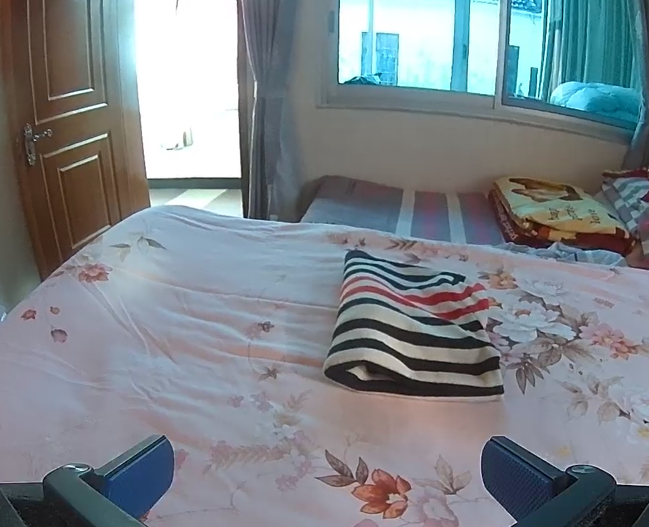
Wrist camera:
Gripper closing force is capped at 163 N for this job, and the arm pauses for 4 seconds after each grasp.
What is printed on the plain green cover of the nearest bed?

The cover isn't plain green; it is pale pink with flowers and leaves.

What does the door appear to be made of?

It appears to be made of wood.

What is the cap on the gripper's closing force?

The closing force is capped at 163 N.

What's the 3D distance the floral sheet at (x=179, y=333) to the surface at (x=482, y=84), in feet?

6.9 feet.

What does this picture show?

A bedroom seen from behind two gripper fingers, with a folded striped cloth on a flower-patterned bed, another bed under a window, and an open door.

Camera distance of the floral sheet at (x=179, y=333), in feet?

2.1 feet.

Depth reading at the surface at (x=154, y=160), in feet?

12.5 feet.

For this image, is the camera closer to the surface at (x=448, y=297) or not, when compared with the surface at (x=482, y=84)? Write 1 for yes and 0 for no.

1

